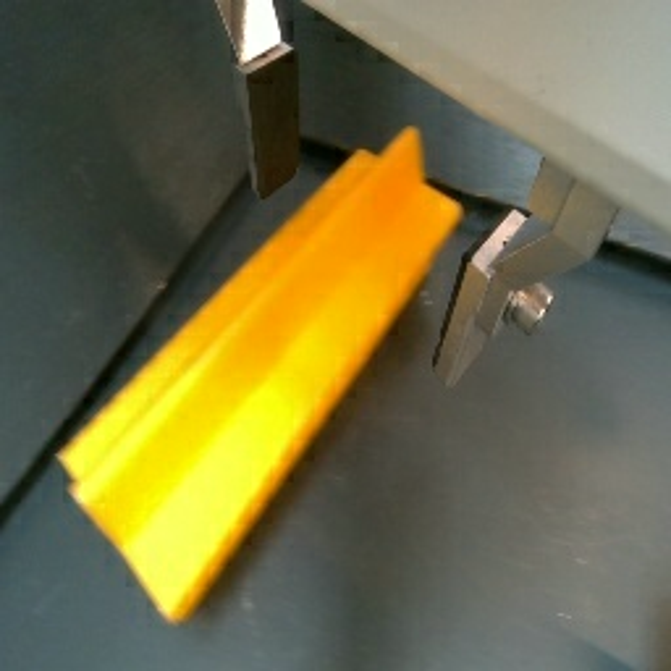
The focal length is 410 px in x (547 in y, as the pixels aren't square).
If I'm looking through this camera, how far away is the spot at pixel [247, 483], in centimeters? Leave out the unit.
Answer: 11.6
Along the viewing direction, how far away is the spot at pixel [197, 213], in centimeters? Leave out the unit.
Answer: 20.2
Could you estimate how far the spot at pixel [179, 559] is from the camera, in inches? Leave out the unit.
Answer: 4.2
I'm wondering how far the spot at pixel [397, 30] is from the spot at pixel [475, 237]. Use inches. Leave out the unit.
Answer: 6.0
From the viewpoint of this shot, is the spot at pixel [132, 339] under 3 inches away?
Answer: No.
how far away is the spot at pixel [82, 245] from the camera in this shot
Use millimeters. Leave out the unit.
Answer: 166
